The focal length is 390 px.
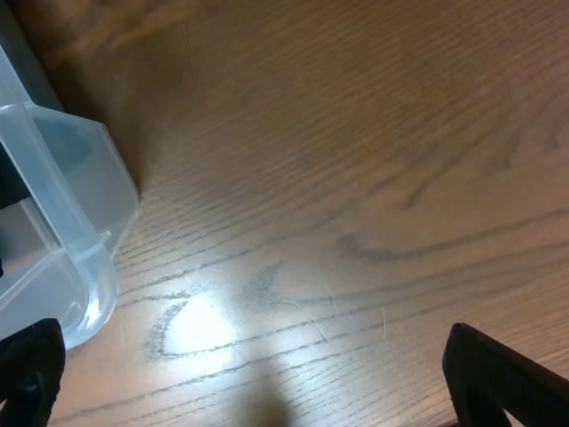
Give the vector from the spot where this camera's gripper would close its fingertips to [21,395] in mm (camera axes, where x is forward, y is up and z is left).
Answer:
(-16, -5, 49)

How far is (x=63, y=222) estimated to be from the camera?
0.13m

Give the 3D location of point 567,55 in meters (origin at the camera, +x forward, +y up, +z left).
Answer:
(0.275, 0.108, -0.191)

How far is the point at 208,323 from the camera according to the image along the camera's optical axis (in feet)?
0.96

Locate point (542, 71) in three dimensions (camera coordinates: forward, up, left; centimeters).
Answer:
(27.6, 9.7, -17.6)

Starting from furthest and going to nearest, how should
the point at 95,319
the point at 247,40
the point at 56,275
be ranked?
the point at 56,275 → the point at 247,40 → the point at 95,319

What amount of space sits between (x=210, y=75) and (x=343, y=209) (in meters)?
0.13

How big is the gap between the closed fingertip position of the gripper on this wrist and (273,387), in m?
0.24

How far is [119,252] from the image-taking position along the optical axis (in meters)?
0.27

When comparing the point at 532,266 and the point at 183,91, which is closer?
the point at 183,91

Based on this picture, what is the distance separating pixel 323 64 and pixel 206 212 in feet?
0.42

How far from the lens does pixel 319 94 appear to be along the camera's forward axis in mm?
262

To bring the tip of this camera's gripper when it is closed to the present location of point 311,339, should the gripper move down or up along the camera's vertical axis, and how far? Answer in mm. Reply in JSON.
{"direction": "down", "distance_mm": 66}

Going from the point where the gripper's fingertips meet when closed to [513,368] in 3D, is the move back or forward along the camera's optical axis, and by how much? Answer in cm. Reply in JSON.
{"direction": "back", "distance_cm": 1.9}

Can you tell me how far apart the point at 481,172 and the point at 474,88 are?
2.35 inches

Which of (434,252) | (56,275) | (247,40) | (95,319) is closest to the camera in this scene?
(95,319)

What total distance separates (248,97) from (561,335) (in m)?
0.32

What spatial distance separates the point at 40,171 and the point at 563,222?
0.35m

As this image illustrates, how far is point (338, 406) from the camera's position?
1.068 ft

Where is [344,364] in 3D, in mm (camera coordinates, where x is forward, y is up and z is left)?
(316, -123, -48)

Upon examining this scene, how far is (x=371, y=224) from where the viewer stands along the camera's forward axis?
0.29m

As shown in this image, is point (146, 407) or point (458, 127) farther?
point (146, 407)

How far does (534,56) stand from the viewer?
27.3 cm

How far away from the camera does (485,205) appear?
11.65 inches

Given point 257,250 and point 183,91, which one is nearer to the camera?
point 183,91

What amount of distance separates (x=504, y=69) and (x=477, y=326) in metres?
0.20

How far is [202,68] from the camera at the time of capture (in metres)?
0.25
